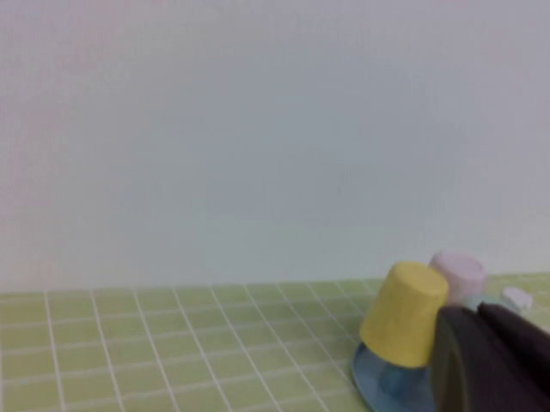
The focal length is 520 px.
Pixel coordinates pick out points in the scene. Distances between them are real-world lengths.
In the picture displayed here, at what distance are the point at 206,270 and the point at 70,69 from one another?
273 millimetres

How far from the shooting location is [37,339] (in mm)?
492

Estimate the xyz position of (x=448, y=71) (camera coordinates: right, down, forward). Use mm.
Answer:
(213, -170, 628)

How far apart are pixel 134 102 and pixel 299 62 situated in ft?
0.577

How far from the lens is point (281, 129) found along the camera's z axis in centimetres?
58.2

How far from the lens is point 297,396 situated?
1.648 ft

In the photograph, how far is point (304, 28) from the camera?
535 mm

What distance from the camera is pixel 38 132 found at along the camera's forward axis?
1.624 ft

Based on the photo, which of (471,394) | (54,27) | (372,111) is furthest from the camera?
(372,111)

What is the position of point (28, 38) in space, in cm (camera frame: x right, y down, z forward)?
(-20.8, -15.1, 45.3)

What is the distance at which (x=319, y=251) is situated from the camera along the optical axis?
0.685 m

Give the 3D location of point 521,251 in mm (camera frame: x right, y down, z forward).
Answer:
(399, 60, 835)

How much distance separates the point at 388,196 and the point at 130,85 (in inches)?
14.10

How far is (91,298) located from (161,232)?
0.102 m

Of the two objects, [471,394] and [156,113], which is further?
[156,113]

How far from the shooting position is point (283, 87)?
558mm

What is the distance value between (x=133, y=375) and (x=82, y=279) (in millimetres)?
146

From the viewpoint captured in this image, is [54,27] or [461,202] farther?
[461,202]

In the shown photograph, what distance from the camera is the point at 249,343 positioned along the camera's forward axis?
0.559 m

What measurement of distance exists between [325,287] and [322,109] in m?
0.250

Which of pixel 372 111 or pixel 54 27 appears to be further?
pixel 372 111

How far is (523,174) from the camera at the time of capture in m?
0.758

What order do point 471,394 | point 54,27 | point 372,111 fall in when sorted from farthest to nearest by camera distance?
point 372,111, point 54,27, point 471,394
